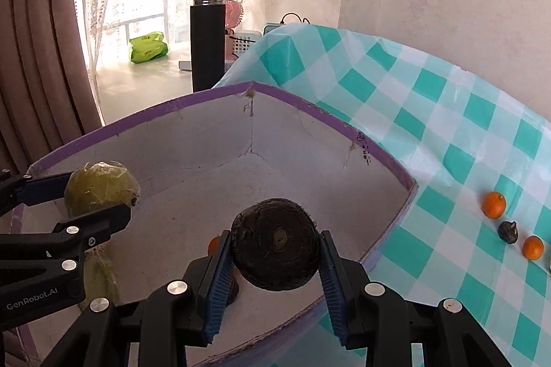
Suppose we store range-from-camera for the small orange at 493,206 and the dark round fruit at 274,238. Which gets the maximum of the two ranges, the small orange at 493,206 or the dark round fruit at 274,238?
The small orange
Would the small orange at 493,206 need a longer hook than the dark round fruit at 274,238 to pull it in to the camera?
Yes
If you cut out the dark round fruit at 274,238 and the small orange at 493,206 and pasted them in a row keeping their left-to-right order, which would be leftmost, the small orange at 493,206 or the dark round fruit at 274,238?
The dark round fruit
